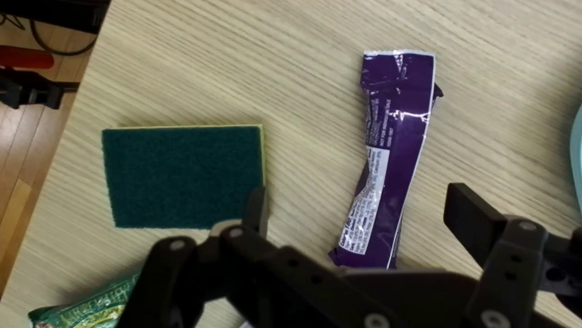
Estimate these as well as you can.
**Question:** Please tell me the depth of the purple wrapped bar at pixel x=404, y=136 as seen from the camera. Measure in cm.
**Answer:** 18.7 centimeters

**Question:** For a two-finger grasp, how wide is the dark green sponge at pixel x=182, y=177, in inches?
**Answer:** 2.7 inches

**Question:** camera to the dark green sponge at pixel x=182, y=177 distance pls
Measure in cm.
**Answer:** 22.1 centimeters

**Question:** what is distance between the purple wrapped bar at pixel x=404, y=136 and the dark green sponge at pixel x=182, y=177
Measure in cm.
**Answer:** 14.2 centimeters

